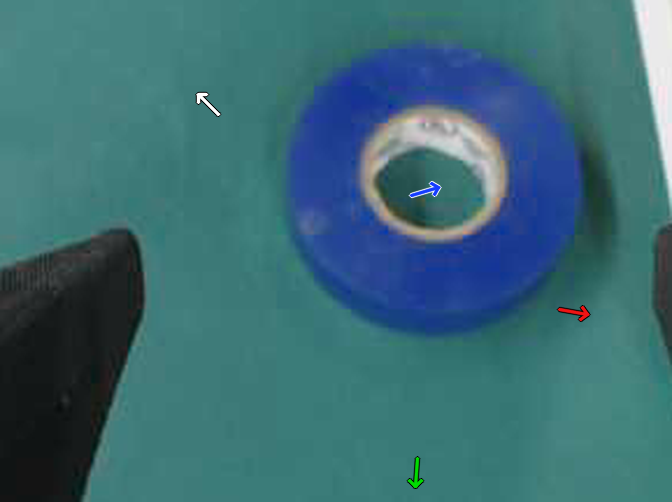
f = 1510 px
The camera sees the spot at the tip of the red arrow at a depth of 38.2 centimeters.
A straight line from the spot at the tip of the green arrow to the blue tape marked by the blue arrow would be 7.9 centimeters long.
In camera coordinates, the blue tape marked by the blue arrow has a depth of 39.1 centimeters.
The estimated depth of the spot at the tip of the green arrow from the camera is 36.4 centimeters.
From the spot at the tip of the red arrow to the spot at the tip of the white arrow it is 11.7 centimeters.
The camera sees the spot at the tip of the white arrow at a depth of 40.0 centimeters.
